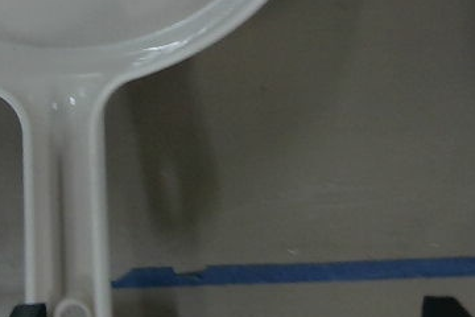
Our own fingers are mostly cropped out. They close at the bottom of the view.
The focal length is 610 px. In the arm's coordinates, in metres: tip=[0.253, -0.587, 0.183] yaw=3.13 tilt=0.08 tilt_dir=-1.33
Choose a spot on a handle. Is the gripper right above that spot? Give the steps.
Handle: at (54, 250)
Where the gripper would land: (216, 199)
Error right in the image ~ -0.064 m
Error up in the image ~ -0.005 m
Image right, in the arm's axes = (cos(yaw), sin(yaw)) = (cos(3.13), sin(3.13)) = (-1.000, 0.012)
Image up, in the arm's axes = (-sin(yaw), cos(yaw)) = (-0.012, -1.000)
Move = error right * image right + error up * image up = -0.064 * (-1.000, 0.012) + (-0.005) * (-0.012, -1.000) = (0.064, 0.004) m
Target = tip + move = (0.253, -0.587) + (0.064, 0.004) = (0.317, -0.583) m
Length of the move = sqrt(0.064**2 + 0.004**2) = 0.064 m
Lined up (within 0.02 m)? 0.064 >= 0.02, so no
